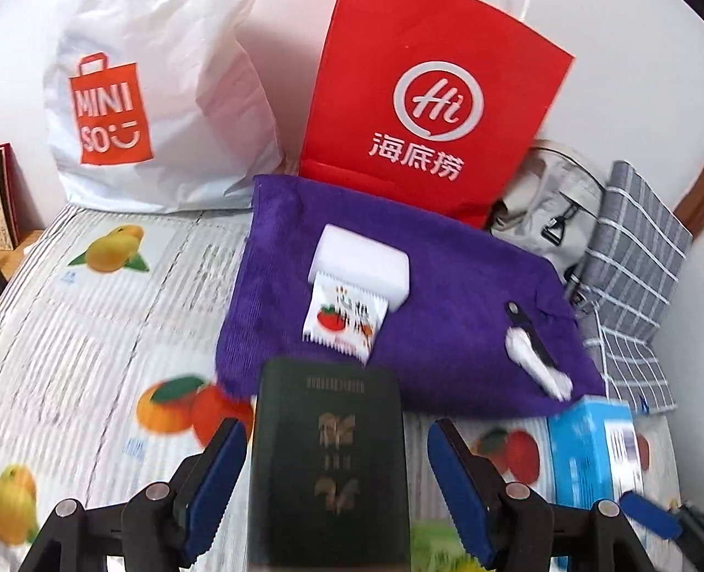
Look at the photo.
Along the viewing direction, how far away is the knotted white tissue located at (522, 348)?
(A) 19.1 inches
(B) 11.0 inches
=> B
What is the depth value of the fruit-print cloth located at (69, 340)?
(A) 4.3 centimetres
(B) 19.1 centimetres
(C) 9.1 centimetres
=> B
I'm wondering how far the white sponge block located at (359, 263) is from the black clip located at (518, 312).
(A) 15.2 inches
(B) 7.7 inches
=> B
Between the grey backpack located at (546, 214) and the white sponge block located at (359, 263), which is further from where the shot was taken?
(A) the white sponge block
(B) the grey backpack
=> B
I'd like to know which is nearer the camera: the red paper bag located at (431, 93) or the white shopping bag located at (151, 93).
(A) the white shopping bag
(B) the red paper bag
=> A
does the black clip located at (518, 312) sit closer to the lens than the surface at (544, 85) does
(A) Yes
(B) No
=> B
